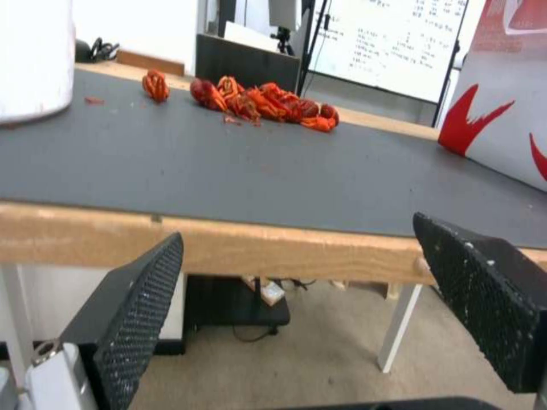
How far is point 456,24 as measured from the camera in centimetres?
261.8

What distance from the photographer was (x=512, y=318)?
7.1cm

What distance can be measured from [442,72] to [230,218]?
3.28m

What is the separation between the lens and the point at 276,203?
190mm

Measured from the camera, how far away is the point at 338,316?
4.443 ft

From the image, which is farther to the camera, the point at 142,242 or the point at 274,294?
the point at 274,294

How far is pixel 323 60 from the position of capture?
2.56 metres

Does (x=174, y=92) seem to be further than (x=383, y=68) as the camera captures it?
No

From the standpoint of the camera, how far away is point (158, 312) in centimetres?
9.2

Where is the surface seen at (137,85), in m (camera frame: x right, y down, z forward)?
(-0.218, -0.147, 0.442)

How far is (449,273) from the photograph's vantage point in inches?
3.79

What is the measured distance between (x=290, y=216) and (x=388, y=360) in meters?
1.15

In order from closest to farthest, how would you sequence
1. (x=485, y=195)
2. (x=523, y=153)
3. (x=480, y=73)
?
(x=485, y=195), (x=523, y=153), (x=480, y=73)

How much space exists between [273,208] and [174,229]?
65mm

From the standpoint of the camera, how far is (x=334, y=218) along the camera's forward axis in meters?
0.19

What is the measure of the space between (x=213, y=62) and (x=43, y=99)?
416mm

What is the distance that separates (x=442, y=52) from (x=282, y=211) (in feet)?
10.55

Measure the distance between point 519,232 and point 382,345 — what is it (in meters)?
1.02

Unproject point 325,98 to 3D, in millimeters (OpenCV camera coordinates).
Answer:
(548, -860, 2917)

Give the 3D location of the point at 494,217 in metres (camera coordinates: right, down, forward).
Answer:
(0.217, 0.008, 0.268)

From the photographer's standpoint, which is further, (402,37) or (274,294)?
(402,37)

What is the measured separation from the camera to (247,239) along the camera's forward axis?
15.4 cm

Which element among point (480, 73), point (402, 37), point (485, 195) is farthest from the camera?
point (402, 37)
